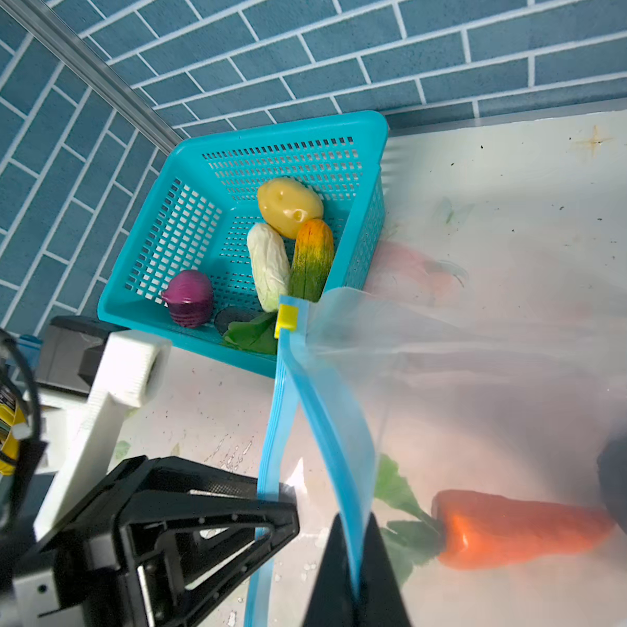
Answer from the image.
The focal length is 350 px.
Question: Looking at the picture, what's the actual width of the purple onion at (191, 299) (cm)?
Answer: 6.1 cm

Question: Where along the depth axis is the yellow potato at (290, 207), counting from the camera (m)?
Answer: 0.439 m

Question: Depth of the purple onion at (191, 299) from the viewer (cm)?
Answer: 46.9 cm

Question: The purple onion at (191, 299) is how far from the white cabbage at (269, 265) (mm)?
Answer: 124 mm

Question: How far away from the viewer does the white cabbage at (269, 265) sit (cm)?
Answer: 43.4 cm

